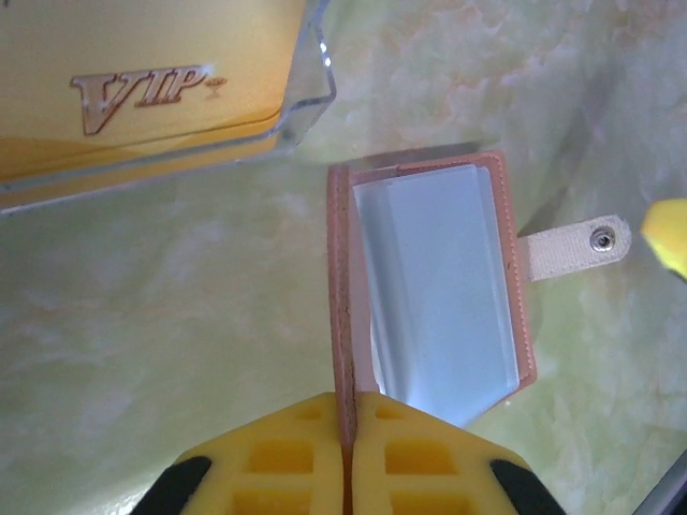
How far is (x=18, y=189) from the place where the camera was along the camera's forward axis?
9.6 cm

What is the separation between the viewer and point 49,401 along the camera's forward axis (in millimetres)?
103

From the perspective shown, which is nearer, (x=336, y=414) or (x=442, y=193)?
(x=336, y=414)

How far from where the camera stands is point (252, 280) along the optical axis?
13.1cm

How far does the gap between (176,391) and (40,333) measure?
0.121 feet

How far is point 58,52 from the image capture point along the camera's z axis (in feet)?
0.254

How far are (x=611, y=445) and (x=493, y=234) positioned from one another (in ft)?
0.503

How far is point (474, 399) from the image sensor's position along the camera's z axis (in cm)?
16.2

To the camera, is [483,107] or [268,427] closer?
[268,427]

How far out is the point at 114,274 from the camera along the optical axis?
112 mm

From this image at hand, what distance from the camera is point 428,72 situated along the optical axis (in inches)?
6.87

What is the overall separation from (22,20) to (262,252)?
0.259 ft

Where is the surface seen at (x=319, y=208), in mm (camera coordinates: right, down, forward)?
(-8, -17, 144)

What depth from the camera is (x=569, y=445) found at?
0.210 m

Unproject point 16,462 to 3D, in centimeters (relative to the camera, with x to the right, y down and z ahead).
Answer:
(-7.8, 4.9, 10.0)

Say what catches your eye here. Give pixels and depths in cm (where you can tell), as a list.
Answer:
- card holder [435, 289]: 14.9 cm
- clear tray [307, 102]

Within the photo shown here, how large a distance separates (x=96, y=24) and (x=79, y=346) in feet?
0.248
